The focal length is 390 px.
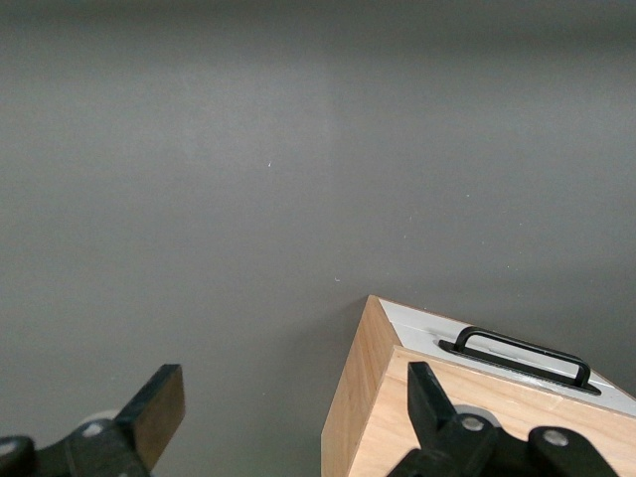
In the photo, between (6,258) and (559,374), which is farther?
(6,258)

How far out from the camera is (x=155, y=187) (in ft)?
1.91

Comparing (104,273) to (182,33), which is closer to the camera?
(182,33)

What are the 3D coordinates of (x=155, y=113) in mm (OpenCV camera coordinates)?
(-245, -191, 567)

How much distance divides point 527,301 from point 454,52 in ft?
1.31

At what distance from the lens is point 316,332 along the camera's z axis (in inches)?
24.30

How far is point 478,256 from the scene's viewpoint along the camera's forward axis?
1.975 ft

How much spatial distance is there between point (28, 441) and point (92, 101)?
59.1cm

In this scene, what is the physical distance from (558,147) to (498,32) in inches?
7.60

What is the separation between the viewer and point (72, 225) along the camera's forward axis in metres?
0.59

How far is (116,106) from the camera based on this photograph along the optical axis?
22.24 inches

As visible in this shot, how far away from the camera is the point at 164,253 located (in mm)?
597

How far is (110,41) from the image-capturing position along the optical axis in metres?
0.55

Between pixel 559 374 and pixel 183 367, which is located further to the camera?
pixel 183 367

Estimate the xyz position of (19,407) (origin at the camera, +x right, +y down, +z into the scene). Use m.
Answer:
(-0.499, 0.273, 0.632)

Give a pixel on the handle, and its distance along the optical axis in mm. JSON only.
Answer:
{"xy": [538, 349], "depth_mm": 451}

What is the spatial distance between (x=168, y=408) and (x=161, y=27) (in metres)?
0.58

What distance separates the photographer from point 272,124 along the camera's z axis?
57.0 centimetres
